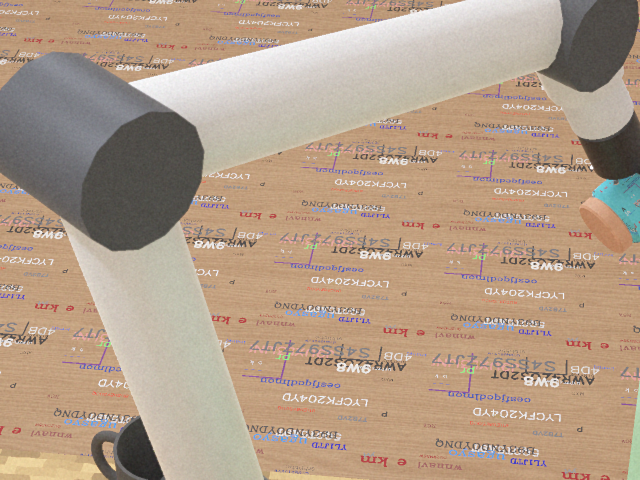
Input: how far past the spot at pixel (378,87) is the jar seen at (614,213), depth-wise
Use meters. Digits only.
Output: 0.33
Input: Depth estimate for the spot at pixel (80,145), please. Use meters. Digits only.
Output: 0.86
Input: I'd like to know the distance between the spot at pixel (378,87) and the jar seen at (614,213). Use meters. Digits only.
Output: 0.41
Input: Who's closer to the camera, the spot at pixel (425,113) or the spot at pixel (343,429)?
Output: spot at pixel (343,429)
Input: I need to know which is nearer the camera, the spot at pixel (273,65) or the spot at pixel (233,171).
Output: spot at pixel (273,65)
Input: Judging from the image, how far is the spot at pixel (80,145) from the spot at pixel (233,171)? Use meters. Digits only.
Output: 2.44
